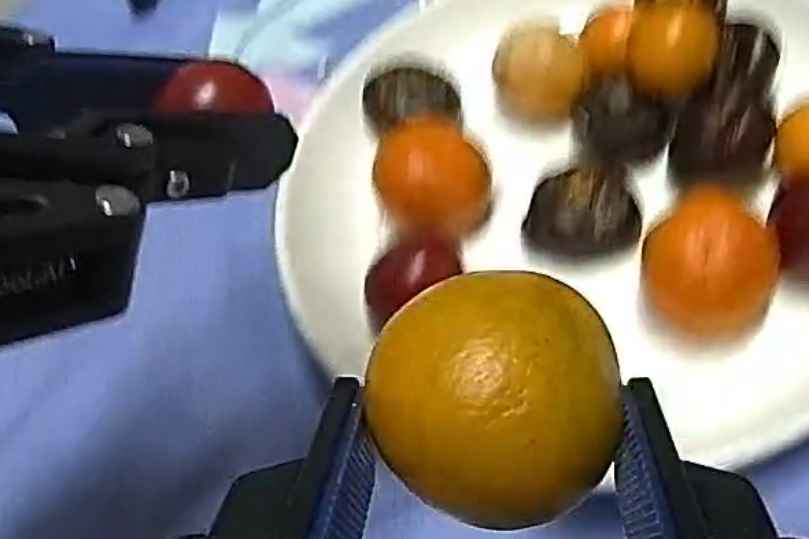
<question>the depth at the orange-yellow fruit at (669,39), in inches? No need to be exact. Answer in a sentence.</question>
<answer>Relative to the camera, the orange-yellow fruit at (669,39) sits at a depth of 12 inches.</answer>
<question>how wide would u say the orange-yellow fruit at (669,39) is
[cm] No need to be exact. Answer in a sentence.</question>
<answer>A grasp on the orange-yellow fruit at (669,39) requires a jaw opening of about 3 centimeters.</answer>
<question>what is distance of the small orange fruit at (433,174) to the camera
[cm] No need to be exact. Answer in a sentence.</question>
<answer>The small orange fruit at (433,174) sits 31 centimeters from the camera.</answer>
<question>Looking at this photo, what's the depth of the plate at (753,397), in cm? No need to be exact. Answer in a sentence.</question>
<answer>The distance from the camera to the plate at (753,397) is 26 centimeters.</answer>
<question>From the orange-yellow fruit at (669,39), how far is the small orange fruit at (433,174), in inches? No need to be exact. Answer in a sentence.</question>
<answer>The vector from the orange-yellow fruit at (669,39) to the small orange fruit at (433,174) has a length of 4 inches.</answer>
